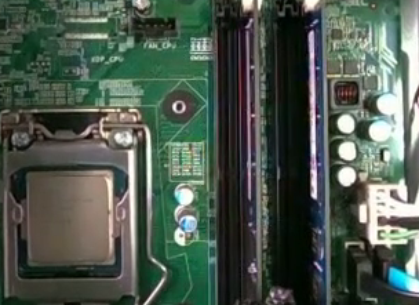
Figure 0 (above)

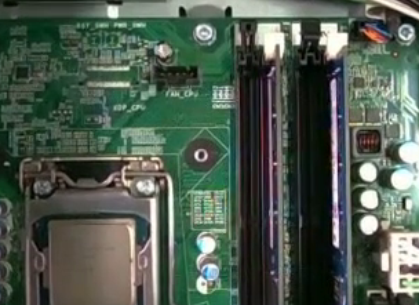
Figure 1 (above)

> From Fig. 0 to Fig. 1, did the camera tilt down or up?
up
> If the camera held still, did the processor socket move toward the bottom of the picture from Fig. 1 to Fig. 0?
no
